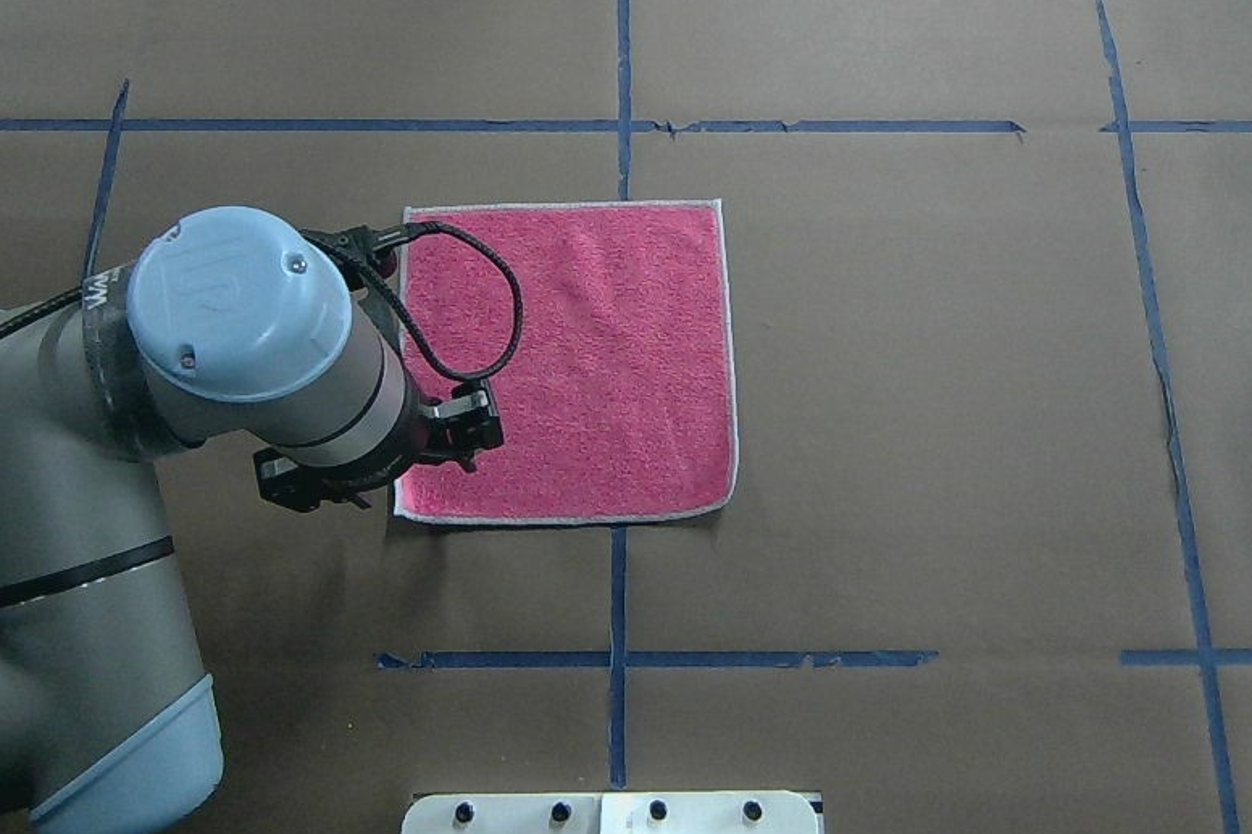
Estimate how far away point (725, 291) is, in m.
0.849
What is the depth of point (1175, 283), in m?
0.854
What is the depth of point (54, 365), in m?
0.449
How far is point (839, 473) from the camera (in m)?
0.801
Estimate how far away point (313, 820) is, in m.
0.721
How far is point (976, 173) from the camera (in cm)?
88.8
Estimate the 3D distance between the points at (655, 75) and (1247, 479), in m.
0.532
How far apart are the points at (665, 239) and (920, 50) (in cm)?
27.2
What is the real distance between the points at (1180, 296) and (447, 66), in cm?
59.8
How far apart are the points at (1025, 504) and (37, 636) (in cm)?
61.7
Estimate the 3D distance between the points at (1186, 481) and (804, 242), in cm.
31.8
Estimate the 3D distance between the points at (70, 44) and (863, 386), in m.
0.694
